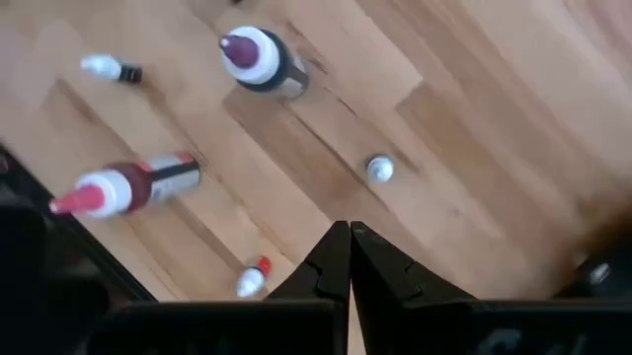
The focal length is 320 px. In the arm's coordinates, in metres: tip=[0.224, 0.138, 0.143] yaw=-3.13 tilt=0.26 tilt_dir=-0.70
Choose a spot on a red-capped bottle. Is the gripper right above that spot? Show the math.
Red-capped bottle: at (123, 187)
Going straight down, the gripper lands at: (371, 169)
Offset right in the image ~ -0.144 m
Offset up in the image ~ -0.003 m
Image right, in the arm's axes = (cos(yaw), sin(yaw)) = (cos(-3.13), sin(-3.13)) = (-1.000, -0.012)
Image up, in the arm's axes = (-sin(yaw), cos(yaw)) = (0.012, -1.000)
Move = offset right * image right + offset up * image up = -0.144 * (-1.000, -0.012) + (-0.003) * (0.012, -1.000) = (0.144, 0.005) m
New position = tip + move = (0.224, 0.138) + (0.144, 0.005) = (0.368, 0.143) m
Distance to move = sqrt(0.144**2 + 0.005**2) = 0.144 m
Lined up (within 0.02 m)? 0.144 >= 0.02, so no
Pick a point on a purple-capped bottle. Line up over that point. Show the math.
Purple-capped bottle: at (258, 60)
Going straight down, the gripper lands at: (371, 169)
Offset right in the image ~ -0.053 m
Offset up in the image ~ 0.067 m
Image right, in the arm's axes = (cos(yaw), sin(yaw)) = (cos(-3.13), sin(-3.13)) = (-1.000, -0.012)
Image up, in the arm's axes = (-sin(yaw), cos(yaw)) = (0.012, -1.000)
Move = offset right * image right + offset up * image up = -0.053 * (-1.000, -0.012) + 0.067 * (0.012, -1.000) = (0.054, -0.066) m
New position = tip + move = (0.224, 0.138) + (0.054, -0.066) = (0.278, 0.072) m
Distance to move = sqrt(0.054**2 + (-0.066)**2) = 0.085 m
Lined up before moving (within 0.02 m)? 0.085 >= 0.02, so no
